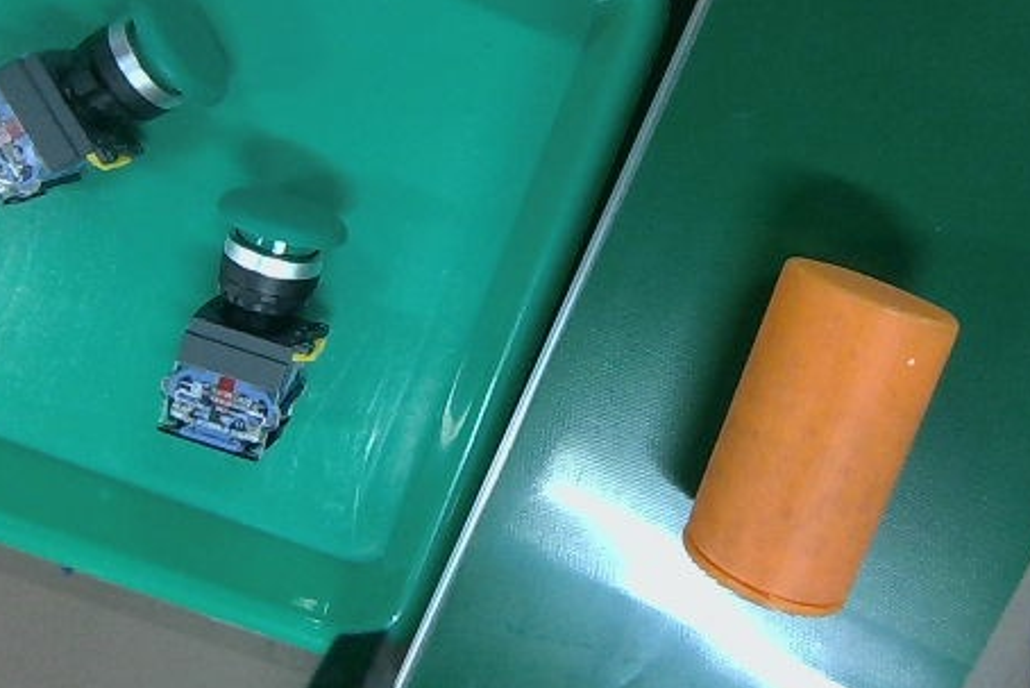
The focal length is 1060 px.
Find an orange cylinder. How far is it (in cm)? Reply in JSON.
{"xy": [847, 359], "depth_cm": 25.3}
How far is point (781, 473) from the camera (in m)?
0.259
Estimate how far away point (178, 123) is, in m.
0.334
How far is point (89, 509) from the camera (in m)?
0.345
